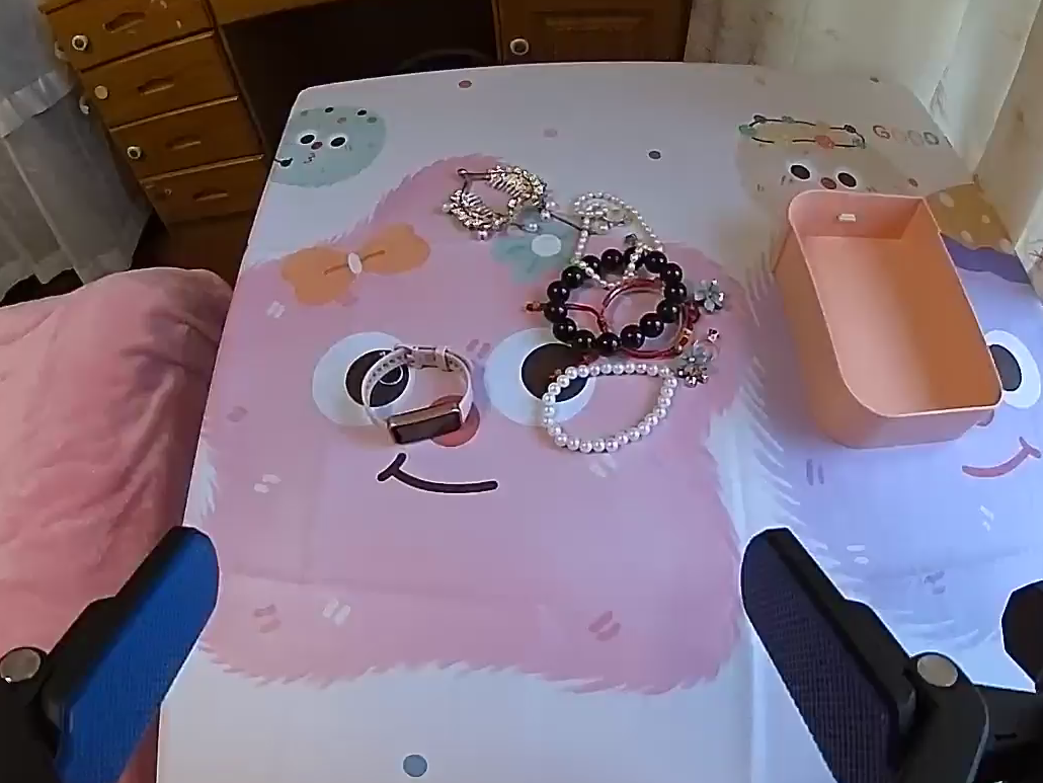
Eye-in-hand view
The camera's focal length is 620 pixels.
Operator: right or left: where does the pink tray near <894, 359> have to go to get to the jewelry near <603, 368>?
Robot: left
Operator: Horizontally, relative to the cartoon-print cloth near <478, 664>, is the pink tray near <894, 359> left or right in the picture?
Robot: right
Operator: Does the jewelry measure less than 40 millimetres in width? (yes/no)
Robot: no
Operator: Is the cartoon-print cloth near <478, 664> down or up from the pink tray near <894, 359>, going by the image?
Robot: down
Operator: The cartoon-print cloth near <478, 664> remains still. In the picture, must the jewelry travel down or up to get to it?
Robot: down
